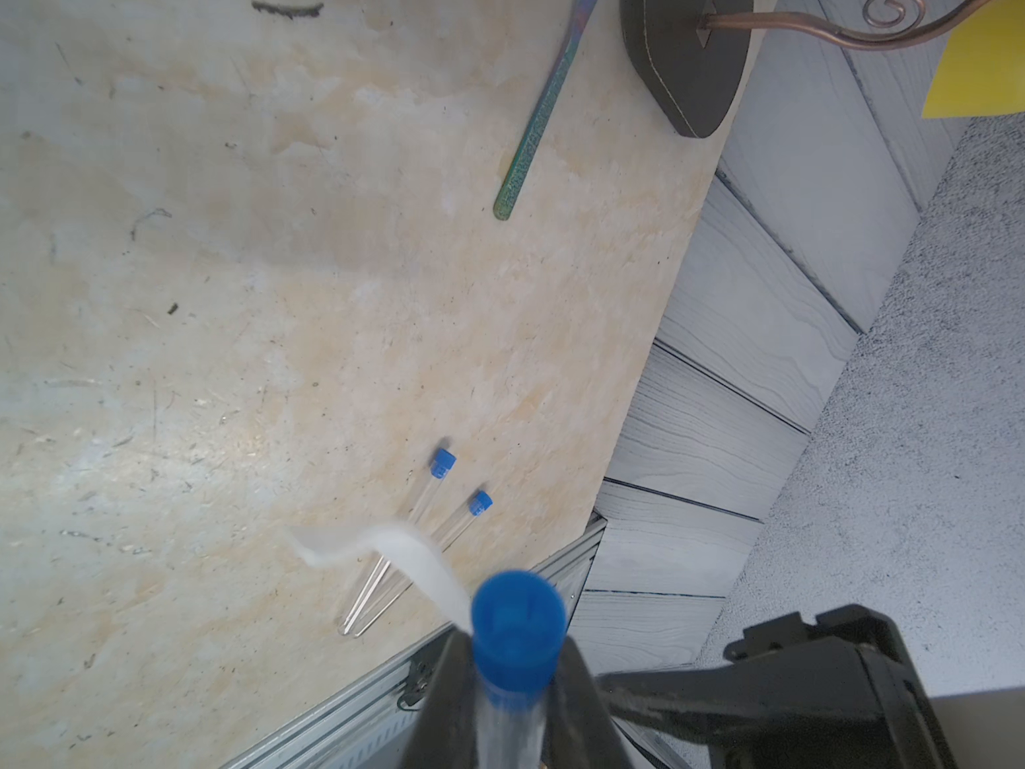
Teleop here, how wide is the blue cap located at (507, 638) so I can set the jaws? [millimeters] roughly 15 mm
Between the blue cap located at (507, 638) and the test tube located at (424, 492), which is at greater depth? The test tube.
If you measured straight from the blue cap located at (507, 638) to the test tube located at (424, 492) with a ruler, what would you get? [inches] Just about 12.2 in.
